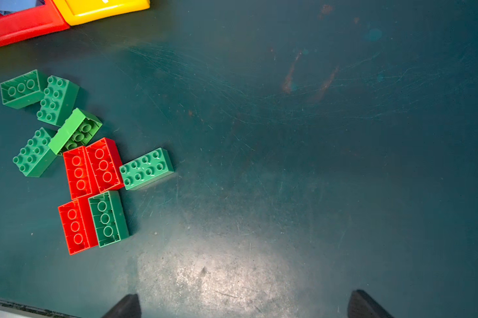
> Name the horizontal side of the gripper, as seen in the picture, where the yellow bin @ [86, 12] is. Return JSON.
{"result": "left"}
> The gripper won't move. Which way, right or left in this image, does the green lego @ [151, 167] have to travel to get in line with it? Return JSON.
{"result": "right"}
> To be horizontally centred in the wrist-camera photo, does the green brick @ [105, 205] need to move right or left? Return JSON.
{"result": "right"}
> To bring the yellow bin @ [86, 12] over to the green lego @ [151, 167], does the robot need to move it down or up in the image? Return JSON.
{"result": "down"}
